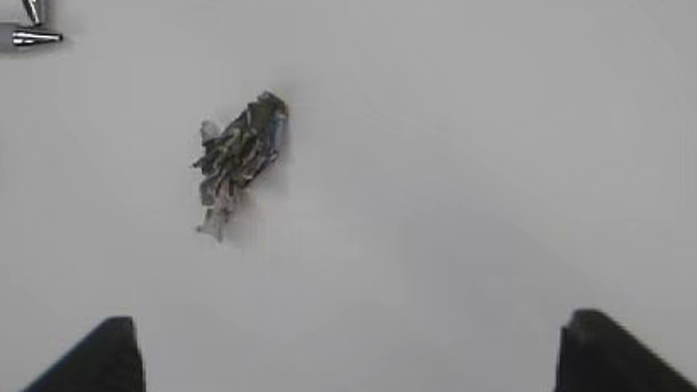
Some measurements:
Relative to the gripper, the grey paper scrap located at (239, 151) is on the left.
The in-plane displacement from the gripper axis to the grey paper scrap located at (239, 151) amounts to 1.3 in left and 1.7 in down.
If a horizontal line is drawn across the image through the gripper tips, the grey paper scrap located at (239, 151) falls above it.
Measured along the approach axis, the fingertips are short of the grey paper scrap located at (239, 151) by 6.7 in.
